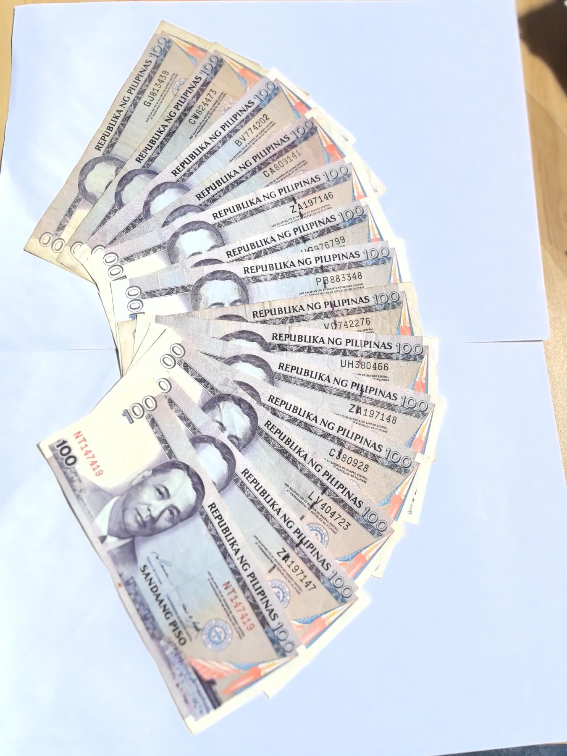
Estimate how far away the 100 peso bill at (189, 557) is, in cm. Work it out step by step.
Edge pixels: (98, 412), (251, 699)
Real size: about 16.1 cm
Size in the image = sqrt((251 - 98)^2 + (699 - 412)^2) = 325 px
Focal length: about 590 px
Distance = focal length * real size / size in the image = 590 * 16.1 / 325 = 29.2 cm
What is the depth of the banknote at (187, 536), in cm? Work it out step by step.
Edge pixels: (93, 414), (250, 700)
Real size: about 16.2 cm
Size in the image = sqrt((250 - 93)^2 + (700 - 414)^2) = 326 px
Distance = focal length * real size / size in the image = 590 * 16.2 / 326 = 29.3 cm
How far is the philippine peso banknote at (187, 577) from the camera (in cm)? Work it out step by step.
Edge pixels: (93, 414), (250, 700)
Real size: about 16.2 cm
Size in the image = sqrt((250 - 93)^2 + (700 - 414)^2) = 326 px
Distance = focal length * real size / size in the image = 590 * 16.2 / 326 = 29.3 cm
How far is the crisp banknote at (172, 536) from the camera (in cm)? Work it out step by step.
Edge pixels: (93, 413), (250, 699)
Real size: about 16.2 cm
Size in the image = sqrt((250 - 93)^2 + (699 - 413)^2) = 326 px
Distance = focal length * real size / size in the image = 590 * 16.2 / 326 = 29.3 cm
